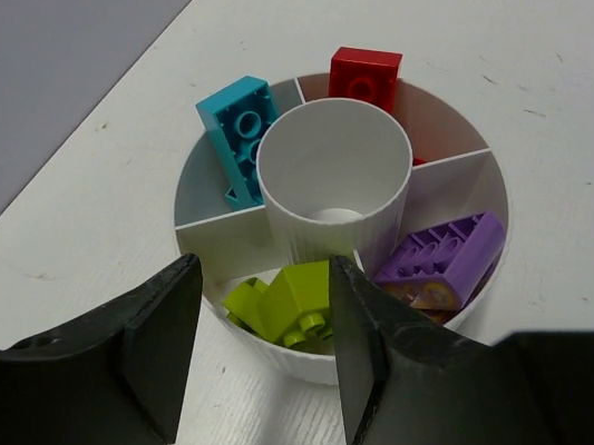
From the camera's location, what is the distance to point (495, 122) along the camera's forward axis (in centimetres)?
32.1

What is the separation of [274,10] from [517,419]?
0.431 m

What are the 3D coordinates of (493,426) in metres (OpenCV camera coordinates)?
(0.019, 0.019, 0.042)

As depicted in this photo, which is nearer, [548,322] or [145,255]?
[548,322]

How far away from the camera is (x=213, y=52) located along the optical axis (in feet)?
1.270

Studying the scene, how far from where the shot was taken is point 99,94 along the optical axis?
14.54 inches

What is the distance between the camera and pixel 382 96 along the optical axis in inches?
8.42

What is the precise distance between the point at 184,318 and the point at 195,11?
382 millimetres

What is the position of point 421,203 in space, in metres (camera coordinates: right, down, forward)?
(0.063, -0.010, 0.223)

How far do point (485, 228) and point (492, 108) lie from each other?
0.675 ft

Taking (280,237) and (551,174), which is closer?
(280,237)

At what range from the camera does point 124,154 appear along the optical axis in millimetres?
338

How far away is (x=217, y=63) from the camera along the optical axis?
0.379 meters

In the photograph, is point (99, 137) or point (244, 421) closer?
point (244, 421)

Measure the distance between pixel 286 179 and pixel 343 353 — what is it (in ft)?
0.330

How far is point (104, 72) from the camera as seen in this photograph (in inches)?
14.43

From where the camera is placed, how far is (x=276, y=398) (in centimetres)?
24.4

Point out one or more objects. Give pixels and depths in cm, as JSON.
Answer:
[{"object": "dish", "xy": [185, 236], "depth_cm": 19.4}, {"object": "lime brick", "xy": [290, 303], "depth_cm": 17.0}]
